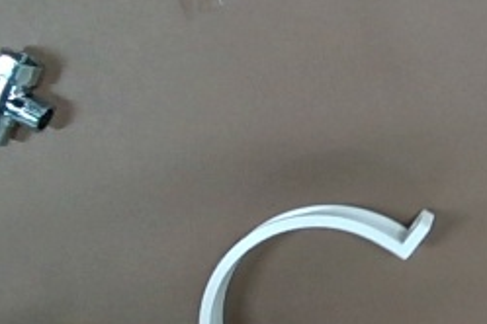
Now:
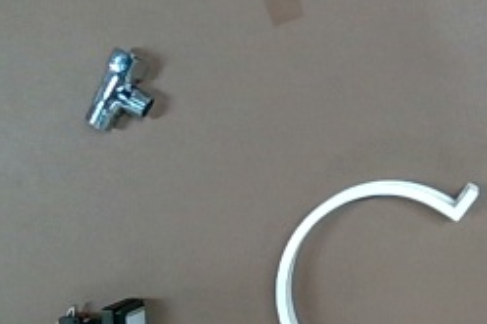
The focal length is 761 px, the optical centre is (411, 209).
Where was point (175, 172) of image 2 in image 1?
[83, 191]
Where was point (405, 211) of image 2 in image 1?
[348, 241]
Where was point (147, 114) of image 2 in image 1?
[47, 125]
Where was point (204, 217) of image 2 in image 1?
[119, 242]
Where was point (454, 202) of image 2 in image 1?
[406, 232]
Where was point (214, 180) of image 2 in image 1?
[128, 201]
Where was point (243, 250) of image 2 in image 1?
[165, 280]
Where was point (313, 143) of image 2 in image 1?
[240, 159]
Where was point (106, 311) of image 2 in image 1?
out of view
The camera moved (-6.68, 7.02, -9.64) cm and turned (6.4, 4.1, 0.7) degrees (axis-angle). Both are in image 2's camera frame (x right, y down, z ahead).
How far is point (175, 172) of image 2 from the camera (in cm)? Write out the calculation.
Same point in image 1: (83, 191)
Lens distortion: small
With the camera's turn undone = (83, 191) rotated by (-6.4, -4.1, -0.7) degrees = (15, 282)
Shift in x = 15 - 175 = -160 px
Pixels from centre = 15 - 411 = -396 px
Depth = (focal length × move right - pixels from centre × move ahead) / shift = (761 × (-6.68) - (-396) × (-9.64)) / (-160) = (-5083.48 - 3817.44) / (-160) = -8900.92 / (-160) = 55.6 cm
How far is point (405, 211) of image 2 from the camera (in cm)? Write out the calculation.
Same point in image 1: (348, 241)
Lens distortion: small
With the camera's turn undone = (348, 241) rotated by (-6.4, -4.1, -0.7) degrees = (293, 329)
Shift in y = 329 - 211 = 118 px
Pixels from centre = 329 - 209 = 120 px
Depth = (focal length × move down - pixels from centre × move ahead) / shift = (761 × 7.02 - 120 × (-9.64)) / 118 = (5342.22 - (-1156.8)) / 118 = 6499.02 / 118 = 55.1 cm
